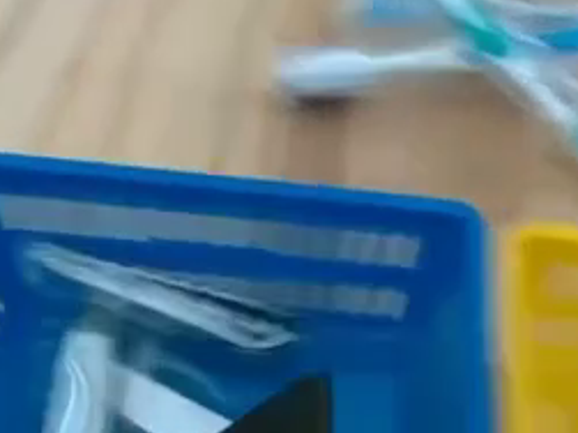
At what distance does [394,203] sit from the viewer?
198 mm

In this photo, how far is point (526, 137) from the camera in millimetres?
289

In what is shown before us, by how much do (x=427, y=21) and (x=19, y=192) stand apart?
168mm

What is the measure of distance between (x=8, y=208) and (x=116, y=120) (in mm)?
85

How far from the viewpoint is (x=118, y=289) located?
22.0cm

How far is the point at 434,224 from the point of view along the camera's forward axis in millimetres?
199

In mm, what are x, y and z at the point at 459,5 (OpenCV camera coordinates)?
(66, -81, 289)

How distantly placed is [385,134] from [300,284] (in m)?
0.090

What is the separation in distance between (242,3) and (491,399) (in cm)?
22.0

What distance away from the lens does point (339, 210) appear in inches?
7.93

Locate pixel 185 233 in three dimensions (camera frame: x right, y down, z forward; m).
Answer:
(-0.028, 0.005, 0.213)

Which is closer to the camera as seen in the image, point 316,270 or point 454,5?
point 316,270

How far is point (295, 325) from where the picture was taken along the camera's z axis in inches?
9.10

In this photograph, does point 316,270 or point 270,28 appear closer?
point 316,270

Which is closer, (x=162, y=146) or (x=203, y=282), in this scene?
(x=203, y=282)

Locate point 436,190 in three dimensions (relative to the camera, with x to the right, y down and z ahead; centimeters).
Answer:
(5.5, -1.0, 27.3)

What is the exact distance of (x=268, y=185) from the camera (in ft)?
0.659

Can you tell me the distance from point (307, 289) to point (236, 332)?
25 mm

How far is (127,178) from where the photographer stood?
201mm

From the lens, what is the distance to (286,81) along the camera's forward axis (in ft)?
0.939

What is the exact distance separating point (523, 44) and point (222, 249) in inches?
5.96
